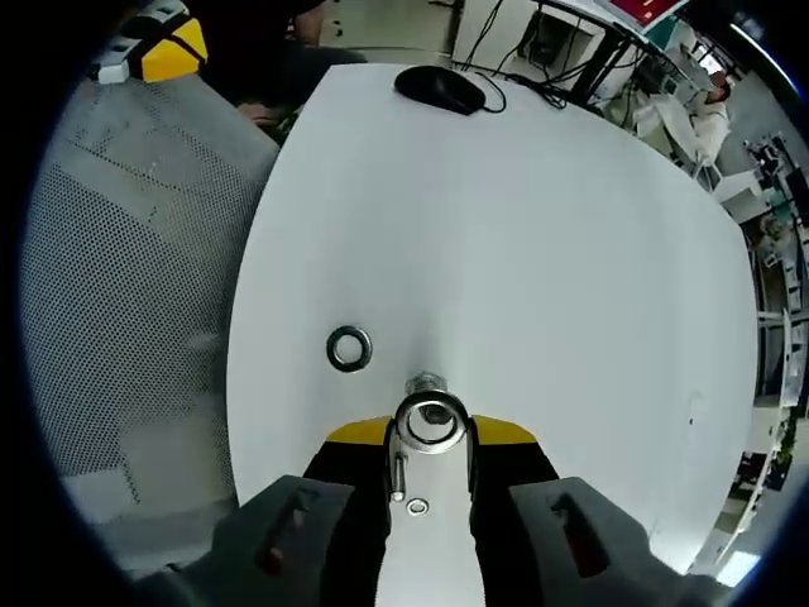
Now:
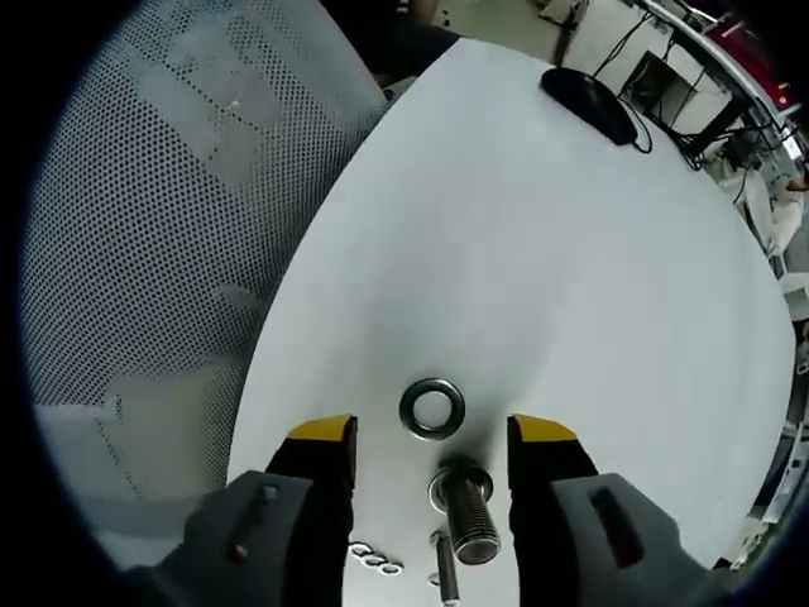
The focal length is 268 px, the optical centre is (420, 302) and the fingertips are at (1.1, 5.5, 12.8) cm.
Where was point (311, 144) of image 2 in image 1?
[225, 190]
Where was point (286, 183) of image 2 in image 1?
[215, 228]
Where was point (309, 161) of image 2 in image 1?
[227, 204]
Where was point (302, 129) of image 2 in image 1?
[214, 179]
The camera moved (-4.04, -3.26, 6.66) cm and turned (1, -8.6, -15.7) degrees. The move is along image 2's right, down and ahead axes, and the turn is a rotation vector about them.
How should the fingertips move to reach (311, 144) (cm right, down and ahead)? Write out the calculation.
Same point in image 1: (225, 190)
Lens distortion: too large to triangulate
Depth ≈ 15.9 cm
Right of the camera ≈ -8.0 cm
Down from the camera ≈ -11.6 cm
From the fingertips = (right, down, depth) - fingertips = (-8.0, -11.6, 15.9) - (1.1, 5.5, 12.8) = (-9.1, -17.1, 3.1) cm
Would the fingertips close on that exact spot? no
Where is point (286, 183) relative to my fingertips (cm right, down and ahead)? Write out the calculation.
Same point in image 1: (215, 228)
Lens distortion: too large to triangulate
Depth ≈ 15.9 cm
Right of the camera ≈ -9.5 cm
Down from the camera ≈ -8.4 cm
From the fingertips = (right, down, depth) - fingertips = (-9.5, -8.4, 15.9) - (1.1, 5.5, 12.8) = (-10.6, -13.9, 3.1) cm
Would the fingertips close on that exact spot? no
